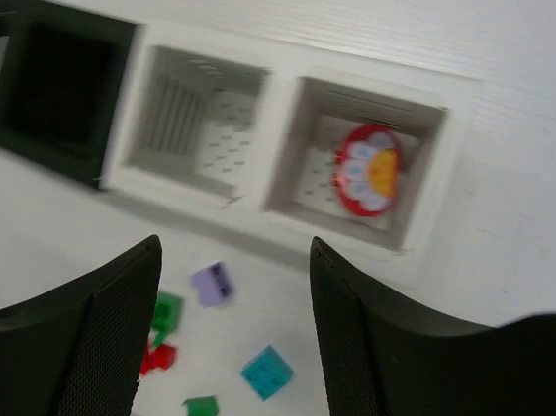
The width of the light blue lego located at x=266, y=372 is 0.04 m.
